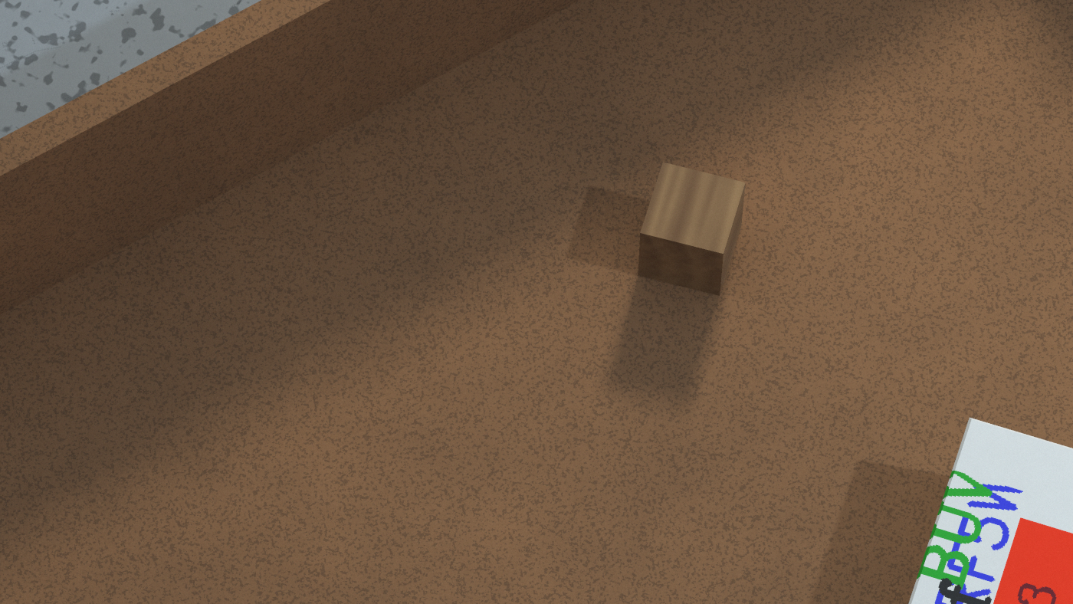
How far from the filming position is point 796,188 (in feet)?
4.02

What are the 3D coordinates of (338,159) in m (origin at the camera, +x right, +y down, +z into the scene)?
(-0.060, -0.043, 1.229)

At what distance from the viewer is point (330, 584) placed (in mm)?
1159

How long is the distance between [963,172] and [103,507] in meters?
0.28

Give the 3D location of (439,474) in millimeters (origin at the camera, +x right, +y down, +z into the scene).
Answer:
(-28, 50, 1177)

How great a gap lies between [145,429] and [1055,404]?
268 mm

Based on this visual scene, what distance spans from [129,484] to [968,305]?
0.26 m

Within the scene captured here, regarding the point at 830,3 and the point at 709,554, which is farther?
the point at 830,3

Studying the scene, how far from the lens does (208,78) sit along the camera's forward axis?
3.824 feet

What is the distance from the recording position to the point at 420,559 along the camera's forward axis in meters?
1.16

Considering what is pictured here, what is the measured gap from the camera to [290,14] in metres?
1.17

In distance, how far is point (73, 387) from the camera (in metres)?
1.19

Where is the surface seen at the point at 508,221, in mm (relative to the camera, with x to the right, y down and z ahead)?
(-8, -24, 1218)

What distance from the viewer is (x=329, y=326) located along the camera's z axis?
1201 millimetres

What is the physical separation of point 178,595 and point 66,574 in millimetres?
33

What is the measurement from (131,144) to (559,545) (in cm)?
17.0

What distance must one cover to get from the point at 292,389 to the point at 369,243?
5.4 cm

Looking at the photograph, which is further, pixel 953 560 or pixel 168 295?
pixel 168 295

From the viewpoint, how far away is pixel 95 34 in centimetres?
125.4

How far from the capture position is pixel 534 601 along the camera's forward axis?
115.7cm
